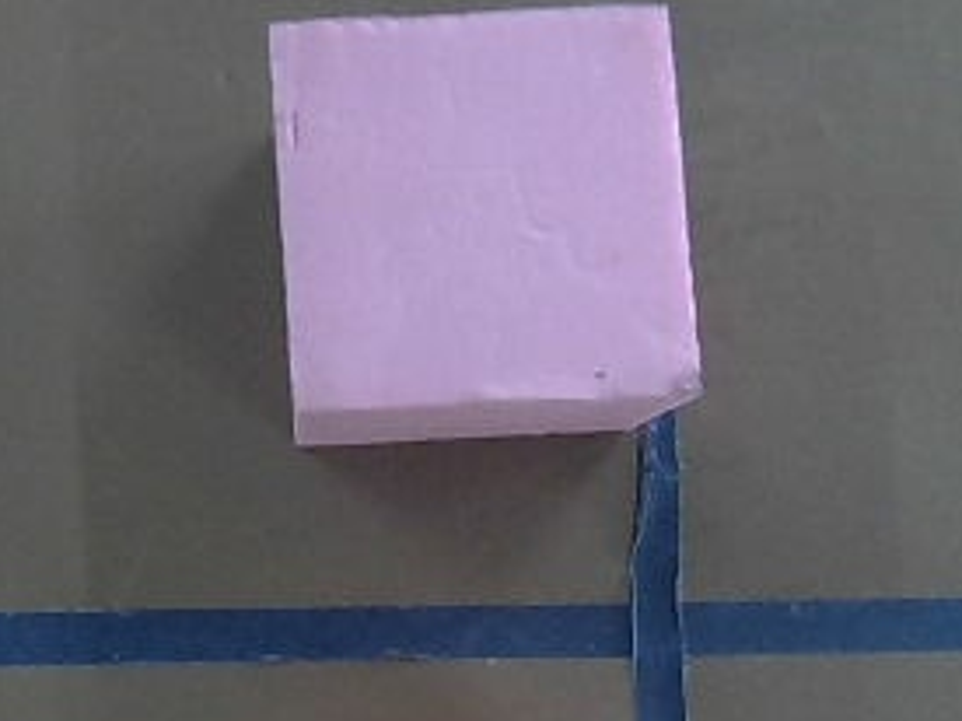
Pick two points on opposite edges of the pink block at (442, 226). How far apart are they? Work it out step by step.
Physical size ≈ 6.1 cm
Edge pixels: (285, 237), (683, 211)
Apparent size = √((683 − 285)² + (237 − 211)²) = 399 px
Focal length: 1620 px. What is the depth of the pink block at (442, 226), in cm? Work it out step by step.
Depth = focal length × physical size / apparent size = 1620 × 6.1 / 399 = 24.8 cm
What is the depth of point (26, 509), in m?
0.297
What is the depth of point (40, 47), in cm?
30.8
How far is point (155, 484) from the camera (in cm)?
29.9
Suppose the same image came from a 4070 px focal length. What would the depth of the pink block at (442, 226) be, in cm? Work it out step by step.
Depth = focal length × physical size / apparent size = 4070 × 6.1 / 399 = 62.2 cm
